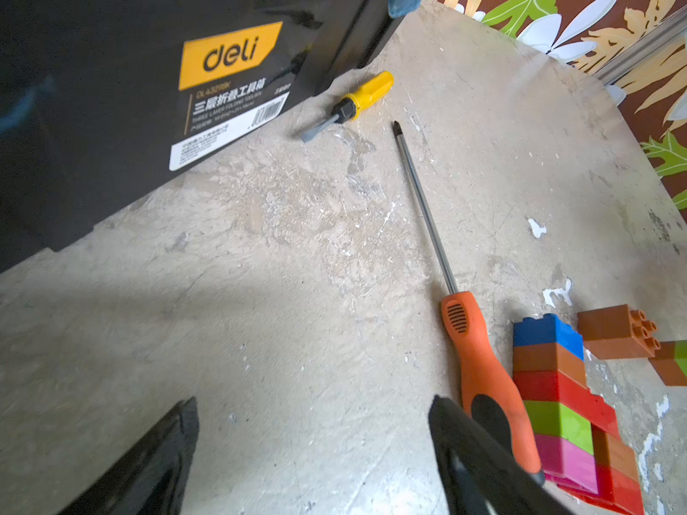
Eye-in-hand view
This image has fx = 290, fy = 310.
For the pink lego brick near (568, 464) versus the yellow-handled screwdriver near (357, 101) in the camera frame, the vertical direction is down.
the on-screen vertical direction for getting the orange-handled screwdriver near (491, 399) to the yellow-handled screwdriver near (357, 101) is up
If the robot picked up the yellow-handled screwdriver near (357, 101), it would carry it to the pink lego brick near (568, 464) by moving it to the right in the frame.
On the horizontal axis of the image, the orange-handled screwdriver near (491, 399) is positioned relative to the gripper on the right.
